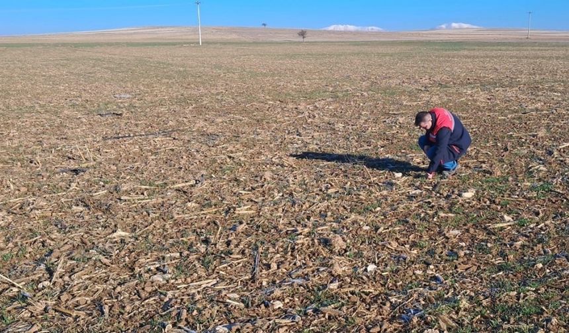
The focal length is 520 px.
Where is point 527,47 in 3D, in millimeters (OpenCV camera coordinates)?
(26854, -13117, 57000)

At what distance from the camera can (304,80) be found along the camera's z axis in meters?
21.2

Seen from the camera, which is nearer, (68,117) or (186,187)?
(186,187)

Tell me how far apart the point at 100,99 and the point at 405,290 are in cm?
1396

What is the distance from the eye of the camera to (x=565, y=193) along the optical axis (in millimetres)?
6387

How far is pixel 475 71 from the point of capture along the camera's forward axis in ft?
77.3

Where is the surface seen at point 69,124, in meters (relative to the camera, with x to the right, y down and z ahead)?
(-4.90, -0.96, 11.77)

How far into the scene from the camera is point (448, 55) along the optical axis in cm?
4197

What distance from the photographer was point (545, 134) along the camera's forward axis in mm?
9594

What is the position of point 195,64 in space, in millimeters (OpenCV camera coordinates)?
(-5706, -6555, 33094)

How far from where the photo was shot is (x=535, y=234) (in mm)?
5246

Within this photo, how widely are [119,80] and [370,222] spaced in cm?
1918

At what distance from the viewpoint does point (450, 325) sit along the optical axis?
382cm

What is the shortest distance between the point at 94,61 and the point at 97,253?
115 ft

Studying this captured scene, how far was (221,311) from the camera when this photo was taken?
4105 millimetres

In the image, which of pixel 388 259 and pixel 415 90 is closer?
pixel 388 259

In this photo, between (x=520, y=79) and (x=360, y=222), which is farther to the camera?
(x=520, y=79)

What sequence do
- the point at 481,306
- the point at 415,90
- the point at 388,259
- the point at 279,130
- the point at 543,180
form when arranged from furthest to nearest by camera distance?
1. the point at 415,90
2. the point at 279,130
3. the point at 543,180
4. the point at 388,259
5. the point at 481,306

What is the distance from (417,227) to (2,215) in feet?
15.7

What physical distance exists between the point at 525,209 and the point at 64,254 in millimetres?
5021

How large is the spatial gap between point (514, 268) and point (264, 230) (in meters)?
2.48

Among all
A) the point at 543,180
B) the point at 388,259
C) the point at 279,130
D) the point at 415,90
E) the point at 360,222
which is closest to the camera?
the point at 388,259

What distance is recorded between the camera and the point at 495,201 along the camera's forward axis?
20.3ft
